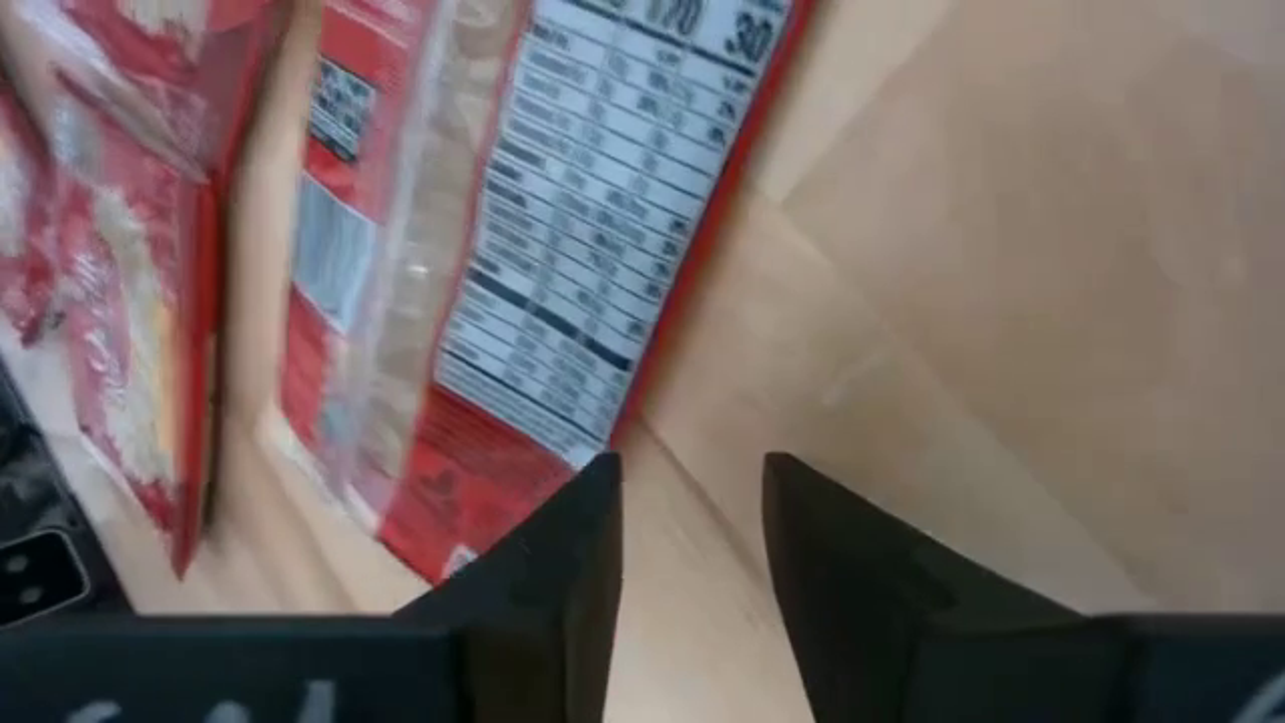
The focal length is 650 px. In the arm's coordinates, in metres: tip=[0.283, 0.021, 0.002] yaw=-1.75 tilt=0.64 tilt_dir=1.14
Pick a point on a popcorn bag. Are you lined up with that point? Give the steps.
Popcorn bag: pixel (533, 129)
Where the gripper would land if it went straight down: (732, 457)
Gap right in the picture ≈ -0.039 m
Gap up in the picture ≈ 0.059 m
Picture right, in the arm's axes = (cos(yaw), sin(yaw)) = (cos(-1.75), sin(-1.75)) = (-0.178, -0.984)
Picture up, in the arm's axes = (-sin(yaw), cos(yaw)) = (0.984, -0.178)
Move = gap right × picture right + gap up × picture up = -0.039 × (-0.178, -0.984) + 0.059 × (0.984, -0.178) = (0.065, 0.028) m
Goal = tip + move = (0.283, 0.021) + (0.065, 0.028) = (0.348, 0.049) m
Distance to move = √(0.065² + 0.028²) = 0.071 m
Lined up (within 0.02 m)? 0.071 ≥ 0.02, so no
